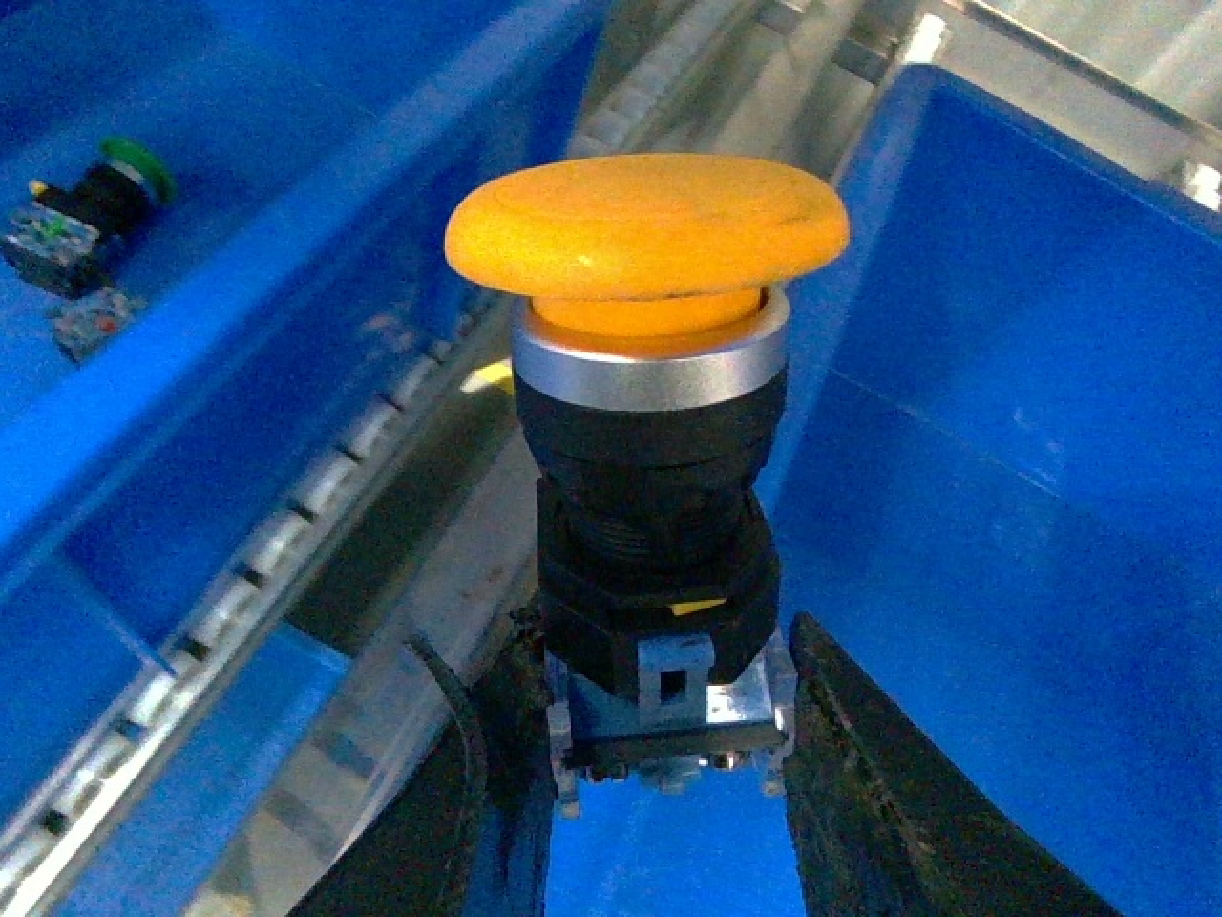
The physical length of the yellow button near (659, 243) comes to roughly 4cm.
